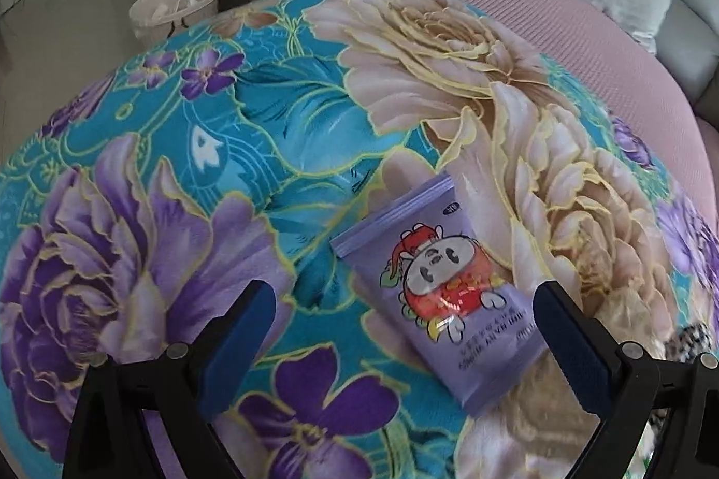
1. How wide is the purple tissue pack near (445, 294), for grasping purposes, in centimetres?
4.8 centimetres
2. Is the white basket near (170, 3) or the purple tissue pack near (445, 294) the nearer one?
the purple tissue pack
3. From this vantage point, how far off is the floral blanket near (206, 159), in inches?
5.6 inches
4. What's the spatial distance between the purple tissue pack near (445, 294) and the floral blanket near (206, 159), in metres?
0.135 metres
